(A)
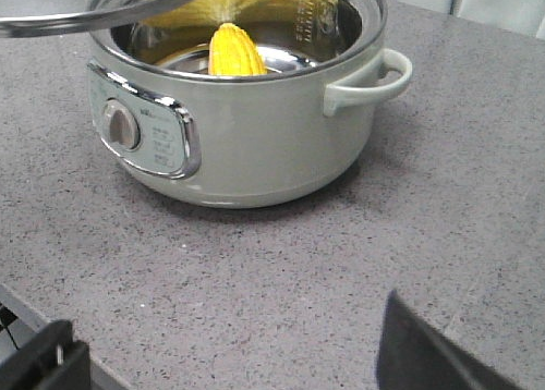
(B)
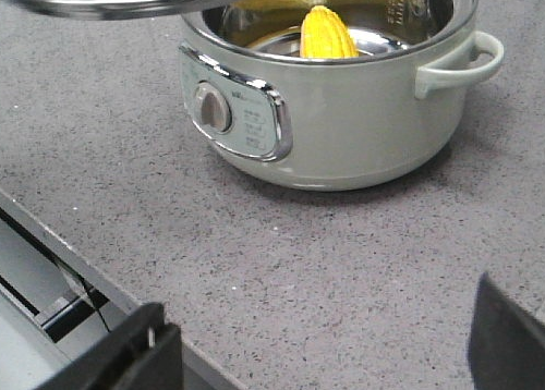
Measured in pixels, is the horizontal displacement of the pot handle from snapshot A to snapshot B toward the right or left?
Right.
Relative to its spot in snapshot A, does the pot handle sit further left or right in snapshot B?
Right.
